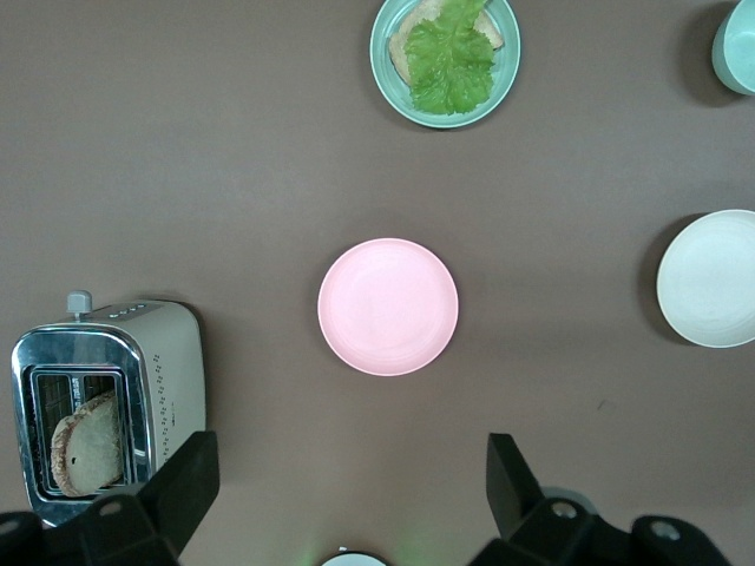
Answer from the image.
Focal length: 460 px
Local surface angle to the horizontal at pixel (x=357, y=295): 2 deg
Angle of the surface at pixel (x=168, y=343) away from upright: 0 deg
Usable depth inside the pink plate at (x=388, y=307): 1.5 centimetres
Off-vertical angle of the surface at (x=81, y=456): 24 deg
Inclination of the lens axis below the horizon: 82 deg
